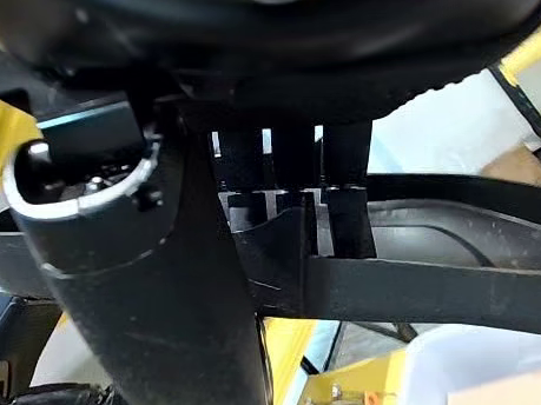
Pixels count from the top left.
I need the depth offset of pixel (509,286) relative to pixel (91,299), please. A rough figure will do.
3 centimetres
What's the depth of pixel (67,224) in this frame? A rough figure will do.
5 centimetres
Pixel (94,41) is how far from the camera? A rough figure will do.
5 centimetres
the depth at pixel (24,97)? A rough figure will do.
6 centimetres
Compute the depth of pixel (328,111) in camera coordinates. A rough figure will do.
7 centimetres
